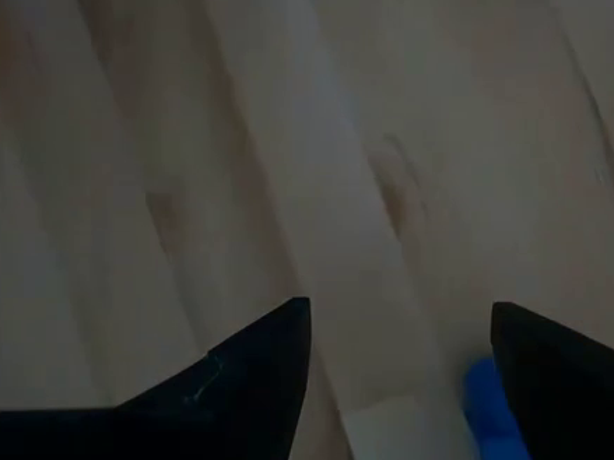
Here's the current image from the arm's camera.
The spot at x=402, y=291 lies at roughly 17.4 cm from the camera.
Of the spot at x=171, y=13 and the blue block at x=493, y=425, the more distant from the viewpoint is the spot at x=171, y=13.
The nearer to the camera, of the spot at x=479, y=375 and the spot at x=160, y=42, is the spot at x=479, y=375.
